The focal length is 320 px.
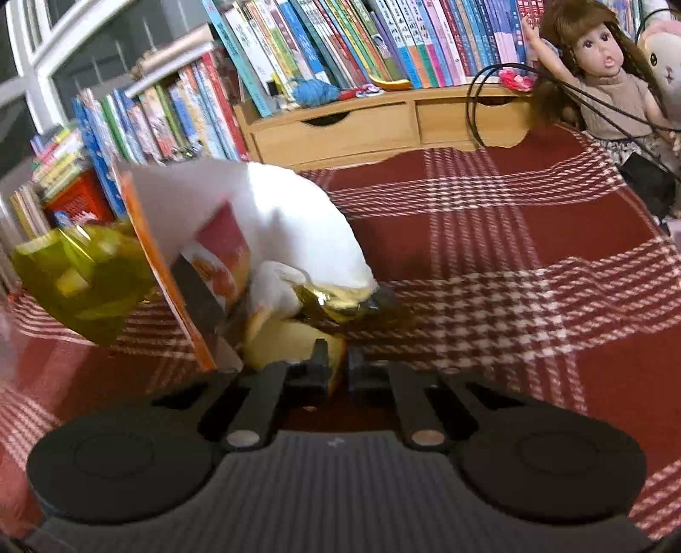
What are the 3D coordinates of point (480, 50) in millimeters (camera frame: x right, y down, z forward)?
(208, -322, 342)

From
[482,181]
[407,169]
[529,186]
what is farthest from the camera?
[407,169]

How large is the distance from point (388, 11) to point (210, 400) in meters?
0.472

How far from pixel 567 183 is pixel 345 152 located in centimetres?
30.5

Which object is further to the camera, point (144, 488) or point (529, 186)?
point (529, 186)

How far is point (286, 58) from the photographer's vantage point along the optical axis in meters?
0.417

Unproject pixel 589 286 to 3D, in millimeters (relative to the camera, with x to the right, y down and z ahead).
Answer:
(172, 10, 166)

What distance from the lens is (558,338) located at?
5.96 inches

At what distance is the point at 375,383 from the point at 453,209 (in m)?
0.232

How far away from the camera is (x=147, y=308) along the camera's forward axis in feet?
0.896

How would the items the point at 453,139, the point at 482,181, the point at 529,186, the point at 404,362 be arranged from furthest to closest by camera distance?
the point at 453,139 > the point at 482,181 > the point at 529,186 > the point at 404,362

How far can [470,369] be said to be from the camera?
15.8cm

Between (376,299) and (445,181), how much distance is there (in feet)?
0.683

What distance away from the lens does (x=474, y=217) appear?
0.854 feet

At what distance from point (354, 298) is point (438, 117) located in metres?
0.347

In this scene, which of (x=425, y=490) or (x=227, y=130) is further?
(x=227, y=130)

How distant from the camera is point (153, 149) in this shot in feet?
1.637

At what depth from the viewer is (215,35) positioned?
381 millimetres

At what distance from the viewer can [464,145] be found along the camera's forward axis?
393mm

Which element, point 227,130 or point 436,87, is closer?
point 436,87

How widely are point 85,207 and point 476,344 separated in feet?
2.471

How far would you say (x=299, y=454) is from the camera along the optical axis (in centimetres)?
5.1

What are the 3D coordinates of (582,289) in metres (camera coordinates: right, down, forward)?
(0.165, 0.012, 0.167)
